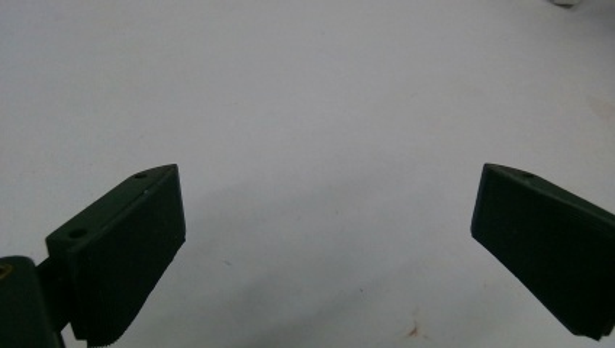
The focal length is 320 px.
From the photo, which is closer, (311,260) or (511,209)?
(511,209)

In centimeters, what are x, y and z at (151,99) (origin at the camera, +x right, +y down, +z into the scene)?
(-8.7, -4.2, 17.4)

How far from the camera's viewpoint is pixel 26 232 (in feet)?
0.428

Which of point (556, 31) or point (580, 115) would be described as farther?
point (556, 31)

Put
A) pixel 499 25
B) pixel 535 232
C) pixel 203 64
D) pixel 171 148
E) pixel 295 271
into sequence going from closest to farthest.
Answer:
pixel 535 232 → pixel 295 271 → pixel 171 148 → pixel 203 64 → pixel 499 25

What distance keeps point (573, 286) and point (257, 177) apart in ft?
0.395

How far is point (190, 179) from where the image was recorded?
0.490ft

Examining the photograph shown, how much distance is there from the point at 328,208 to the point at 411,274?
0.150 ft

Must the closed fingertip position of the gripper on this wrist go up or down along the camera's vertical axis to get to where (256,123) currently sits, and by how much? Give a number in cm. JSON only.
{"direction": "up", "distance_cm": 2.9}

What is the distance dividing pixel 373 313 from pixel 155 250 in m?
0.087

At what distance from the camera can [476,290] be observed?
0.132m

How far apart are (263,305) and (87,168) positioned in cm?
10.5

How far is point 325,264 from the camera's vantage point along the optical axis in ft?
0.438

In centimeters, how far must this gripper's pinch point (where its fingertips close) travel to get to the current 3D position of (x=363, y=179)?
4.9

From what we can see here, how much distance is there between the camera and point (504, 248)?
0.283ft

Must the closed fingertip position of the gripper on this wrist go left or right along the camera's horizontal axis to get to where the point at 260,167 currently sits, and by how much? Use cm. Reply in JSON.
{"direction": "left", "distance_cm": 3.3}

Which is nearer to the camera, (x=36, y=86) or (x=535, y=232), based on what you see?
(x=535, y=232)

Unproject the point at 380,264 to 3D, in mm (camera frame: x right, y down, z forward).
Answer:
(31, 39, 135)

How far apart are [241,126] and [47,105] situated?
104 mm

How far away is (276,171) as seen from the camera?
15.6 centimetres

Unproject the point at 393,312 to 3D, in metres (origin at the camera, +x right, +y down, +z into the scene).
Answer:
(0.034, 0.055, 0.125)

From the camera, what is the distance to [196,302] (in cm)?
12.1

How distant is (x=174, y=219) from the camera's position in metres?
0.087

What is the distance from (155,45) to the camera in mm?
199

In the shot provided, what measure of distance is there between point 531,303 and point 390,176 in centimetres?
8.0

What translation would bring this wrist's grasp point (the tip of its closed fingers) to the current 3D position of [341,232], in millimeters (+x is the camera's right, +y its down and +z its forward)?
(5, 24, 30)

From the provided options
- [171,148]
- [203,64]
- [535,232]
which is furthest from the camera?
[203,64]
